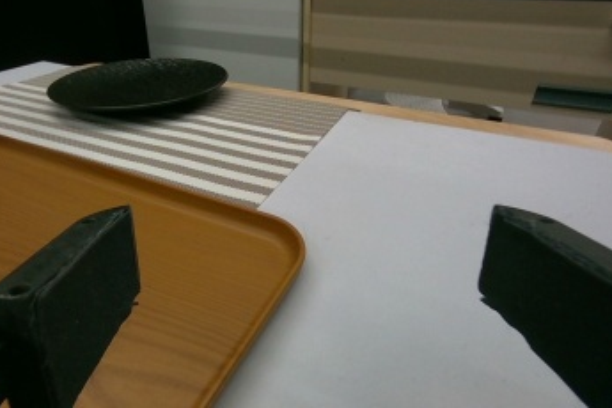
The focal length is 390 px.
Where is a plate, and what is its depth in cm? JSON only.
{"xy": [132, 84], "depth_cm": 49.2}
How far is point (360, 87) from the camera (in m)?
1.470
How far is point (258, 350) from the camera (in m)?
0.174
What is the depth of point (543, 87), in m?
1.199
